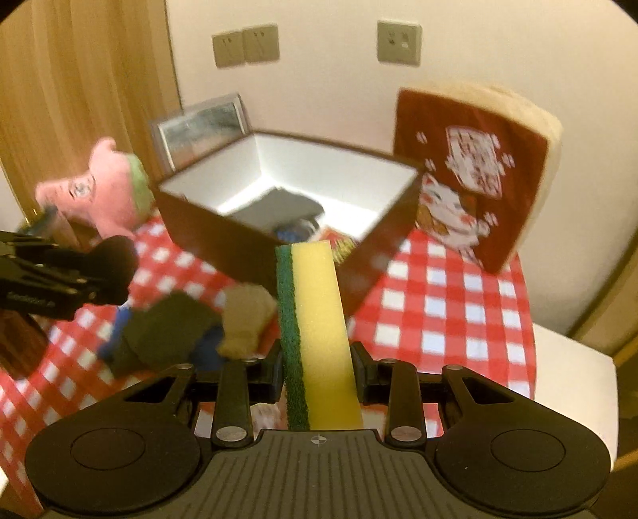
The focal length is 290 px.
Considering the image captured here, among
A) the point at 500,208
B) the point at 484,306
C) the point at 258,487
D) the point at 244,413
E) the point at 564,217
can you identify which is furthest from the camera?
the point at 564,217

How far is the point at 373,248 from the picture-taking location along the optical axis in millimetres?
325

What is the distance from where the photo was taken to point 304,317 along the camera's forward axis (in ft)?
0.447

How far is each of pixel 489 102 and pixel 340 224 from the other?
307mm

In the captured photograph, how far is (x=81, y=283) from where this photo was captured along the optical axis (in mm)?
166

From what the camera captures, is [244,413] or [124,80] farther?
[124,80]

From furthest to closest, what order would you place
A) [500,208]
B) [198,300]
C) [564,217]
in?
[564,217], [198,300], [500,208]

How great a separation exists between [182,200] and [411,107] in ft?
1.116

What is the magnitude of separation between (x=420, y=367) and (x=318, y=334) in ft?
0.743

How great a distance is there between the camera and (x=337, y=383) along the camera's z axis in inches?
4.65

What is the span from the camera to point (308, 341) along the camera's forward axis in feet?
0.425

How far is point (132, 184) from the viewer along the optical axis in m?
0.464

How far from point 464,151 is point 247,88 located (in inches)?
20.85

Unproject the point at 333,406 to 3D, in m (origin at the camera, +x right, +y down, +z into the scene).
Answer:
(0.006, 0.053, 0.113)

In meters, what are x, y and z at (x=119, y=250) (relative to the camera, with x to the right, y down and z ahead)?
(-0.165, -0.022, 0.208)

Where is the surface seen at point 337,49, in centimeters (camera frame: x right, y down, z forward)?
(4.0, -46.6, 48.3)

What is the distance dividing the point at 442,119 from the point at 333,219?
0.802 ft

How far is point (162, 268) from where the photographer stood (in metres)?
0.442

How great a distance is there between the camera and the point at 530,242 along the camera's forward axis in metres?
0.632

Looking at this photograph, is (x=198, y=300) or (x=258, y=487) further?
(x=198, y=300)

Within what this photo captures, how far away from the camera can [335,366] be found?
122mm

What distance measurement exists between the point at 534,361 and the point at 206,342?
398 mm

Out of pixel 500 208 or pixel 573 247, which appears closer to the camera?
pixel 500 208
